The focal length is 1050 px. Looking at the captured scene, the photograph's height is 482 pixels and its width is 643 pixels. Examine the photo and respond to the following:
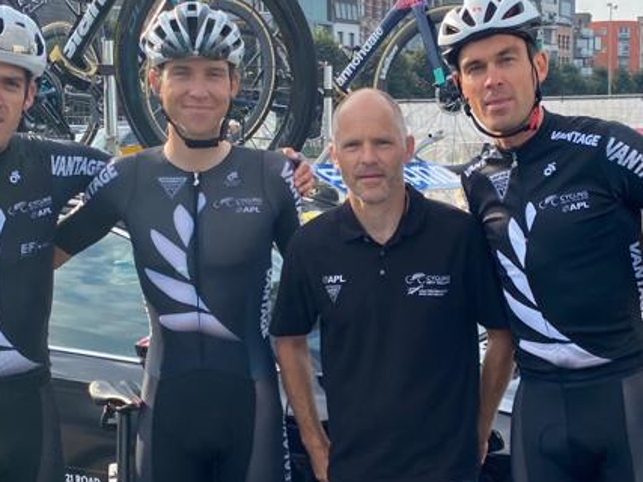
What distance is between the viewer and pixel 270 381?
319 cm

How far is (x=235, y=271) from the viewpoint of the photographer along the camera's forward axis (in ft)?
10.6

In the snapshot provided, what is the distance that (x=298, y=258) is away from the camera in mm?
3035

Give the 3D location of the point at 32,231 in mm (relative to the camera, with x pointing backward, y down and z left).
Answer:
(-3244, -27, 871)

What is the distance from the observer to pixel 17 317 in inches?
126

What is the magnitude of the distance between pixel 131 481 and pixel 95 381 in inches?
22.1

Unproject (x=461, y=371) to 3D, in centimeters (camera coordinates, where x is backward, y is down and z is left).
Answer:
(-291, 37, -39)

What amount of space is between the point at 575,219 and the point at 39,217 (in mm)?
1609

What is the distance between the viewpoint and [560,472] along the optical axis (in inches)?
113

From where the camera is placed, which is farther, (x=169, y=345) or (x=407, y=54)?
(x=407, y=54)

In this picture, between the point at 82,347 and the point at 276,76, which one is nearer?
the point at 82,347

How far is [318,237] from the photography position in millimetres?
3028

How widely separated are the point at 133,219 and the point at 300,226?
52cm

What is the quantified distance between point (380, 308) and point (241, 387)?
1.75ft

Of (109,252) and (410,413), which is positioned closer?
(410,413)

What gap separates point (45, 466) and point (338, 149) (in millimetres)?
1307

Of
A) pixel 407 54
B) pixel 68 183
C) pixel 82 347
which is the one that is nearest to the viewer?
pixel 68 183

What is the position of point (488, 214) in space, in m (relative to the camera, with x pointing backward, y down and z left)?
(-3.05, -0.08, -0.49)

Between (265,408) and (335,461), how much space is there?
11.9 inches

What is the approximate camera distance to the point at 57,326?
4088mm

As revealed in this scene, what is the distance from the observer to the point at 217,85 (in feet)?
10.9

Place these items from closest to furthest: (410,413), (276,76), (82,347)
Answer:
1. (410,413)
2. (82,347)
3. (276,76)

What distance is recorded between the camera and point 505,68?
120 inches
